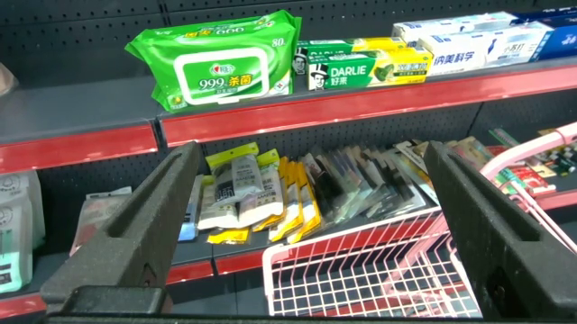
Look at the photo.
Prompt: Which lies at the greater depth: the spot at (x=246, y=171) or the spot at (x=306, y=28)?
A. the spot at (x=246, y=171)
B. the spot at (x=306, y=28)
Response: A

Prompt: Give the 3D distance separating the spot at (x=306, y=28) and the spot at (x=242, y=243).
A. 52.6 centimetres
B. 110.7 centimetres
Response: A

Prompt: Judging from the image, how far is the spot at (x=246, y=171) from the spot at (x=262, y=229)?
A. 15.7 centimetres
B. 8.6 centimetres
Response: A

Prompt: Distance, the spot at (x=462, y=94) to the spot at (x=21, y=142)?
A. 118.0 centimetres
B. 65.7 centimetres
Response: B

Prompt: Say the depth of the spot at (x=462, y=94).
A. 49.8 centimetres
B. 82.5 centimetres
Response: A

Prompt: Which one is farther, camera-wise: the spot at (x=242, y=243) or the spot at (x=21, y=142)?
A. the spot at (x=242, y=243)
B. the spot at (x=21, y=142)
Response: A

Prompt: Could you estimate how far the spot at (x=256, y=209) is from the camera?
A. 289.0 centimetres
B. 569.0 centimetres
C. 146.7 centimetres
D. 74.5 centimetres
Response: D

